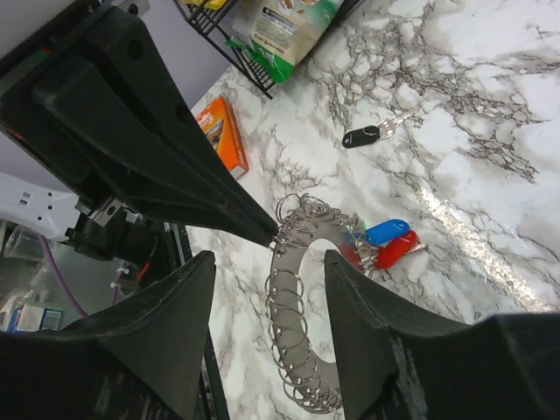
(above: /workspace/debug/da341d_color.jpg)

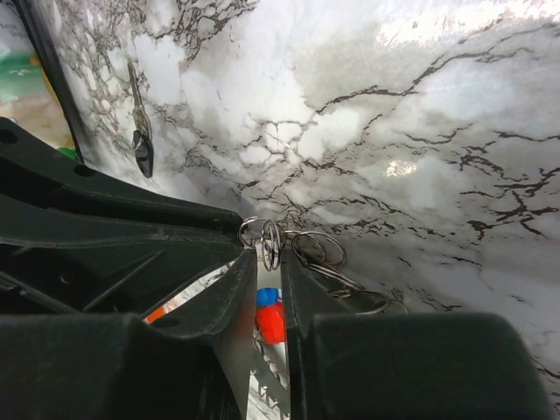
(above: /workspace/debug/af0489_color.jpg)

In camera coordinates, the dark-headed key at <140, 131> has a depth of 25.7 centimeters.
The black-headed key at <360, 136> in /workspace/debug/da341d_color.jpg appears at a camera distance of 40.3 centimeters.
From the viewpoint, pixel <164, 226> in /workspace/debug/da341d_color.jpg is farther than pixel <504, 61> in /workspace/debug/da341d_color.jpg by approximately 27.6 centimeters.
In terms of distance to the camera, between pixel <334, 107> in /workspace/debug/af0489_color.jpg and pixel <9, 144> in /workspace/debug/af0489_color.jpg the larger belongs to pixel <9, 144> in /workspace/debug/af0489_color.jpg.
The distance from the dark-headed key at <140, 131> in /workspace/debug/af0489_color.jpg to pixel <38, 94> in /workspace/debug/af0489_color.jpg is 19.3 centimeters.
